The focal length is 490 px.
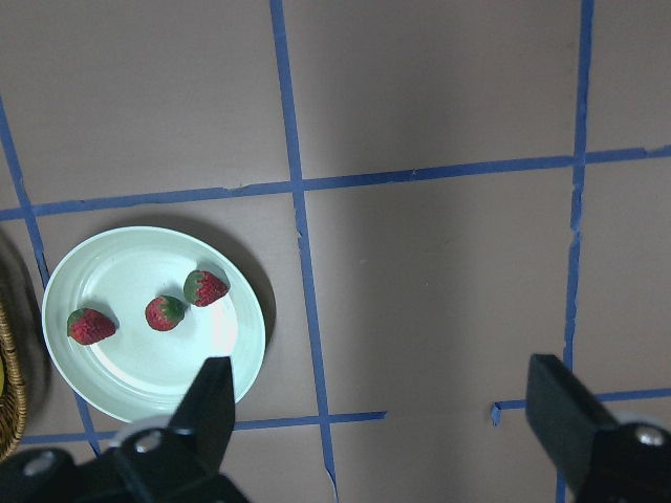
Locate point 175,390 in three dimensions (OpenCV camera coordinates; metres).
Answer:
(-0.160, 0.134, 0.468)

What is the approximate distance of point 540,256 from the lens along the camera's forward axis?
1.419 feet

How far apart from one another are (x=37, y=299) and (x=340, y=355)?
0.934 ft

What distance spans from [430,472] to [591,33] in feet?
1.41

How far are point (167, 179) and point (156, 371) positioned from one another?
0.18 metres

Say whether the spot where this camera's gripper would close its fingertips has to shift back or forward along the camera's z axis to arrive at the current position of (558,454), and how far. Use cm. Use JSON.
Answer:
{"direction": "back", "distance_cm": 3.6}

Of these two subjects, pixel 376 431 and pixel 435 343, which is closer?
pixel 435 343

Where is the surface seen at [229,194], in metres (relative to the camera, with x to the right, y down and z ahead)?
(-0.098, -0.048, 0.418)

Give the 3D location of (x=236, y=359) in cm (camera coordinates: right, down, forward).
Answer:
(-9.9, 10.1, 45.2)

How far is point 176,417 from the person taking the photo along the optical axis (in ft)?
0.36

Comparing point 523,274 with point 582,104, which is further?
point 523,274

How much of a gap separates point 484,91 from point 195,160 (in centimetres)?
24.3

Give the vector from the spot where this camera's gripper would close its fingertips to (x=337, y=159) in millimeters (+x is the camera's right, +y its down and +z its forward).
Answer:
(-17, -114, 250)

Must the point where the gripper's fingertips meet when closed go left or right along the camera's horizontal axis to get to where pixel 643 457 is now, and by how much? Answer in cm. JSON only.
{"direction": "right", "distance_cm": 4.6}

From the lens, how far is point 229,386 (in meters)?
0.14

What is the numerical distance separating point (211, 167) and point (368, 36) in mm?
165

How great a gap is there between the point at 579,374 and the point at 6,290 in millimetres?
541

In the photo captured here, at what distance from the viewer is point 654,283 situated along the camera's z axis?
1.444 feet

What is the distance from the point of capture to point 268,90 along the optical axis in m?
0.39

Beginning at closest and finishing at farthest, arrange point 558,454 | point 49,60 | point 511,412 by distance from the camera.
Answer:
point 558,454 < point 49,60 < point 511,412

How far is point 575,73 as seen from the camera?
388 mm

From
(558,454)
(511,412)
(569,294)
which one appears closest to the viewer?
(558,454)

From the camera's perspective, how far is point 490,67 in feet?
1.27

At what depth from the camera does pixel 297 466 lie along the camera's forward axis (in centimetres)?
50.2

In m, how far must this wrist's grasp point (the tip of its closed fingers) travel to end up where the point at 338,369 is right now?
0.32

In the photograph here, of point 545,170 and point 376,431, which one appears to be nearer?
point 545,170

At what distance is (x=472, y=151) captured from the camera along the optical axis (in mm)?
406
